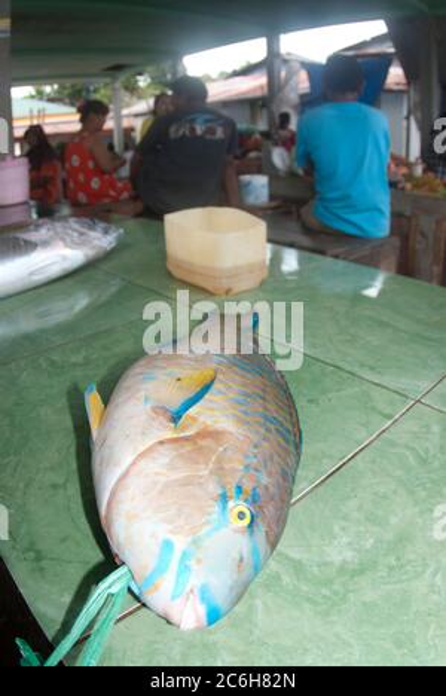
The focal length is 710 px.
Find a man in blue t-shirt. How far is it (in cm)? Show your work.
Location: (347, 158)
Edges: (338, 55), (353, 235)
Size in the image = sqrt((353 - 338)**2 + (235 - 55)**2) = 181 px
True size ~ 84.0 cm
Distance from the camera = focal length * true size / size in the image = 710 * 84.0 / 181 = 329.5 cm
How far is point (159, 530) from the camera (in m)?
1.058
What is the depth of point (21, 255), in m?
2.222
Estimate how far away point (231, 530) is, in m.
1.063
